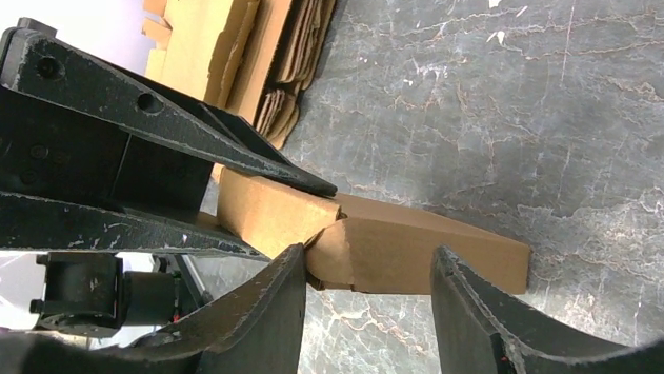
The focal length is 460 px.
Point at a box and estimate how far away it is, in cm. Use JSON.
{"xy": [370, 240], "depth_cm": 15.3}
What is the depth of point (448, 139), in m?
0.29
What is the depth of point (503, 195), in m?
0.25
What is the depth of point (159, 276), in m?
0.53
